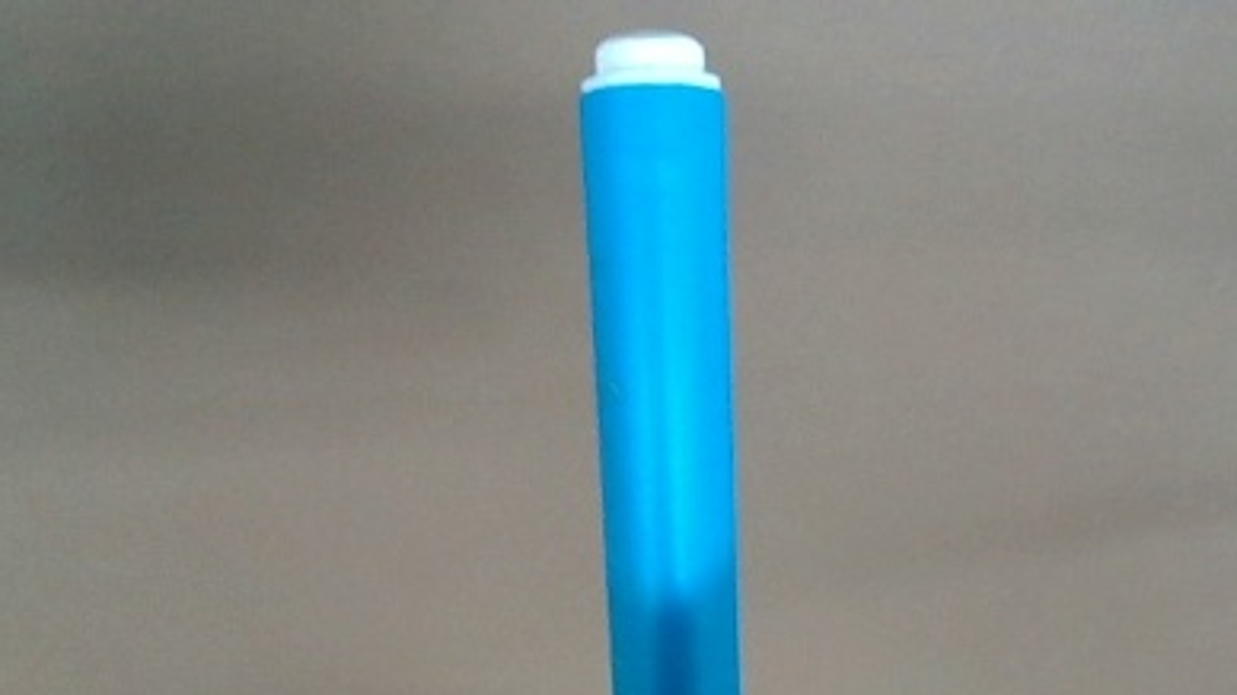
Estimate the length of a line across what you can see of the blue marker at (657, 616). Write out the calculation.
True span ≈ 1.3 cm
Edges: (610, 618), (735, 615)
Span in the image = √((735 − 610)² + (618 − 615)²) = 125 px
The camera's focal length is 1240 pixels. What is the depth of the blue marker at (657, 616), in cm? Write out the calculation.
Distance from the camera = focal length × true span / span in the image = 1240 × 1.3 / 125 = 12.9 cm
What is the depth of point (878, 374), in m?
0.421
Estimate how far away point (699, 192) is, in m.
0.122
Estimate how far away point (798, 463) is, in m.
0.442
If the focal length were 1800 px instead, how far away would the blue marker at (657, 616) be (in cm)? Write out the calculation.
Distance from the camera = focal length × true span / span in the image = 1800 × 1.3 / 125 = 18.7 cm
